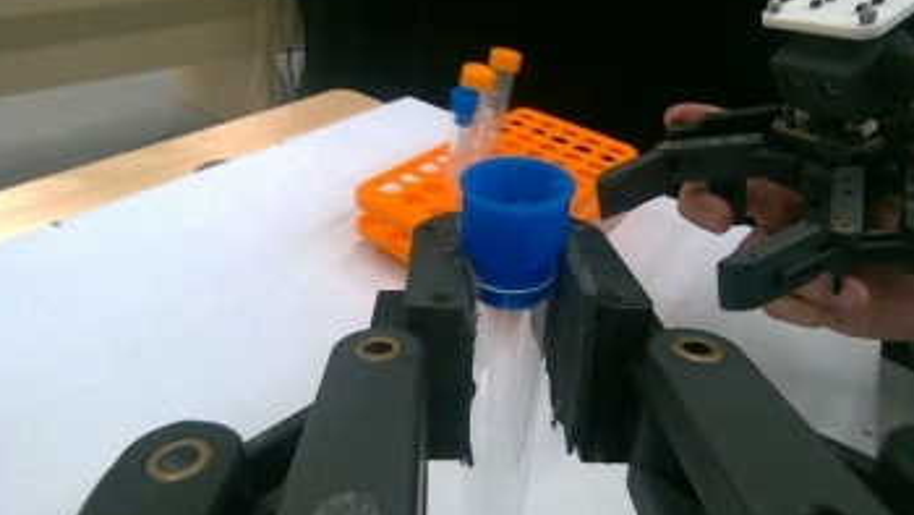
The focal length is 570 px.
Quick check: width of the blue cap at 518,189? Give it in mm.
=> 17mm
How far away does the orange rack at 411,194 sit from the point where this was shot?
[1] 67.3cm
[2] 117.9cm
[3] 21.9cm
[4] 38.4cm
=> 4
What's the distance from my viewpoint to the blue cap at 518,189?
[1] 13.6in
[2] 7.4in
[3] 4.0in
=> 3
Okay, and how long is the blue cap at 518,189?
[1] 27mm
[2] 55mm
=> 1
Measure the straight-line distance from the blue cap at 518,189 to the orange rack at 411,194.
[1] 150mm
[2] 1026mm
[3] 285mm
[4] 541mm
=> 3
